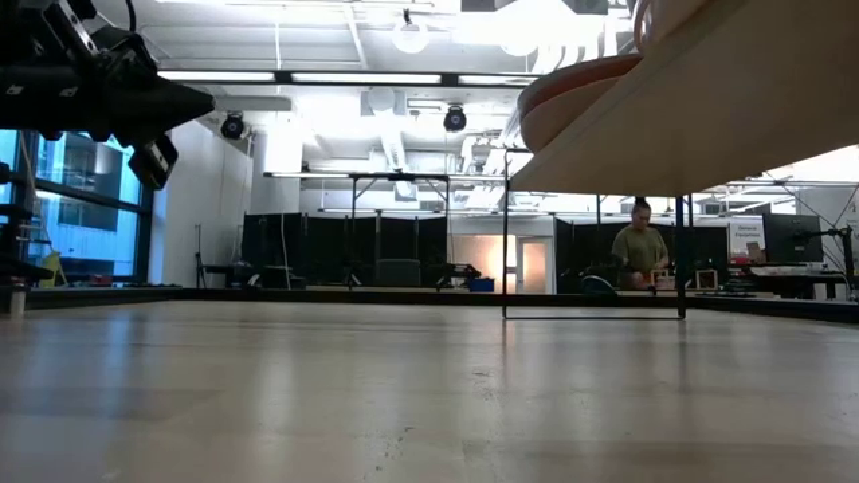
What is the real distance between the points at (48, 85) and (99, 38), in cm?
7.0
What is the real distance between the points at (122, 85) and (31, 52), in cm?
12.0
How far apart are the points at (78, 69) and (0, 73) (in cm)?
7.5
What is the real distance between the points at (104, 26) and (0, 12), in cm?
7.0
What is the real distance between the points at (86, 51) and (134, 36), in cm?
8.4
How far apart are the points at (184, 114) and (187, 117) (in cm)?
0.4
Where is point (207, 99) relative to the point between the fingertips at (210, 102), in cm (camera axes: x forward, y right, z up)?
-0.5, 0.0, 0.1
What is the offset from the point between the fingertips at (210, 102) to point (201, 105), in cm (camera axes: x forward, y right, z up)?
-0.6, -0.4, -0.4
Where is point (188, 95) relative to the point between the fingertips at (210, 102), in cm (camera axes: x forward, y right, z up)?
-0.9, -1.4, 0.3
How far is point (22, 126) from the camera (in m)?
0.38
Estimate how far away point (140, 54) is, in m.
0.42
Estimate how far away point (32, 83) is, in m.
0.35
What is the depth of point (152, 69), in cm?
44.1
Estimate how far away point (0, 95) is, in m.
0.36
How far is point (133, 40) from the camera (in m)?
0.41
